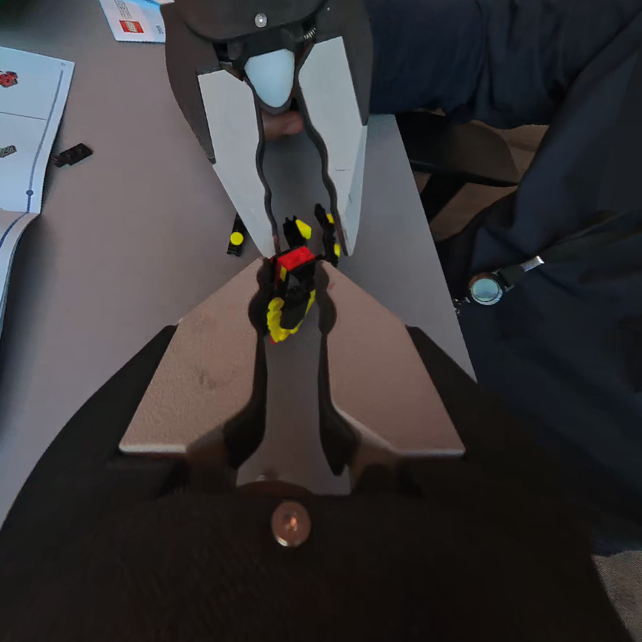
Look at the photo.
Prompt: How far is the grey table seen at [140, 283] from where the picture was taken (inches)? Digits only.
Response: 7.0

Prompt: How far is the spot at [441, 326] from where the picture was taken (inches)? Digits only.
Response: 9.8

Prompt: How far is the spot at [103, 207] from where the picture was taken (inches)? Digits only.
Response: 7.2

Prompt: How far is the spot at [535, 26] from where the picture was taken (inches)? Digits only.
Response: 12.3

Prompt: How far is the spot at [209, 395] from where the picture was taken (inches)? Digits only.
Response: 2.9

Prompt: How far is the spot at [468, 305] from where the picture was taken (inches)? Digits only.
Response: 12.6

